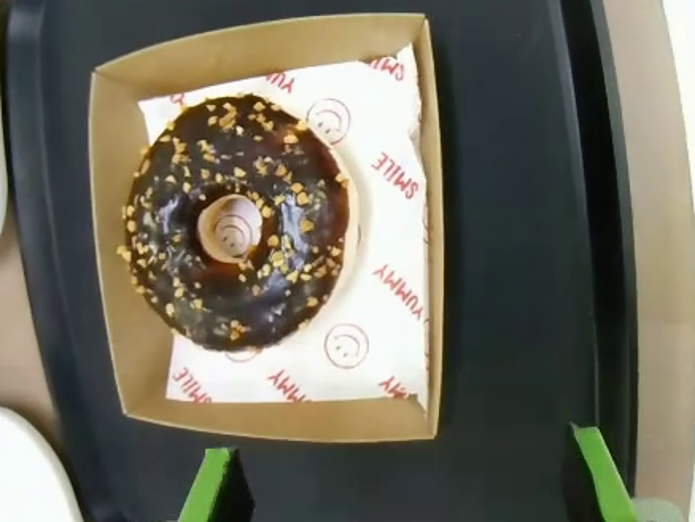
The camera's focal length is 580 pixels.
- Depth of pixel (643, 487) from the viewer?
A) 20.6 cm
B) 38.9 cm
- A
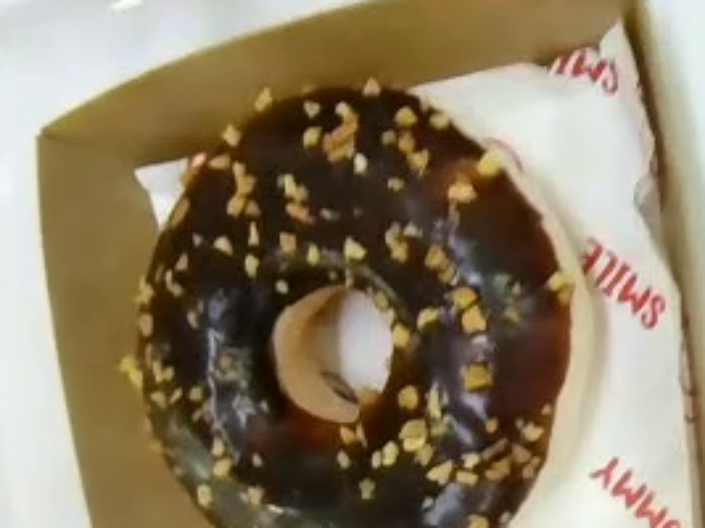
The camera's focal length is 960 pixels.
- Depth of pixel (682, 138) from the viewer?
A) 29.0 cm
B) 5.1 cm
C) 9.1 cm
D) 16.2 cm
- D
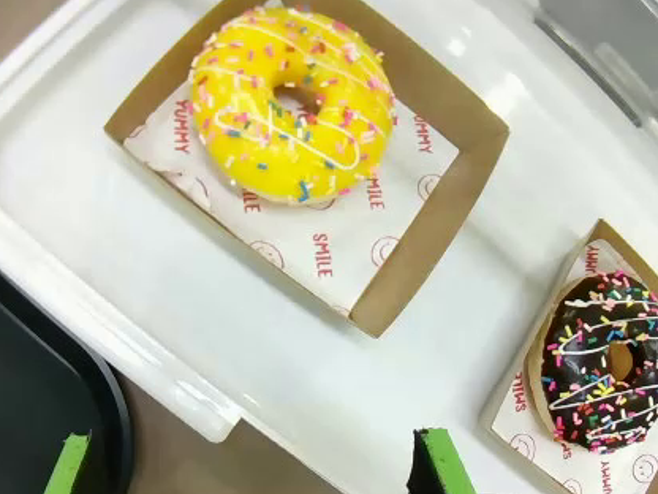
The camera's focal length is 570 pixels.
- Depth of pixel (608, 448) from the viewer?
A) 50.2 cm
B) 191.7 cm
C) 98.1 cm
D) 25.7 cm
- D
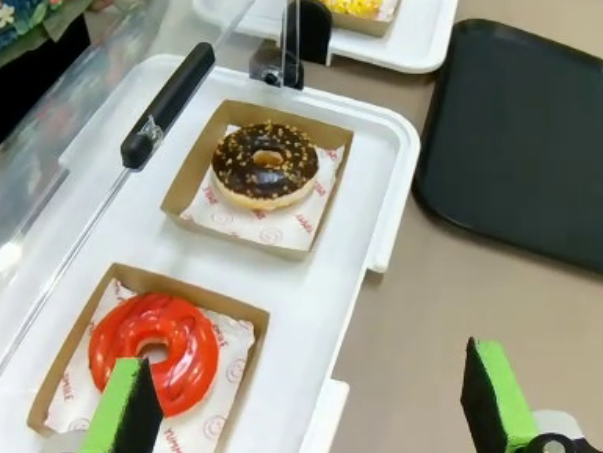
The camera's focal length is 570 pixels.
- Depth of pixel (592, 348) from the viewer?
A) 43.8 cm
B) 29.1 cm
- A
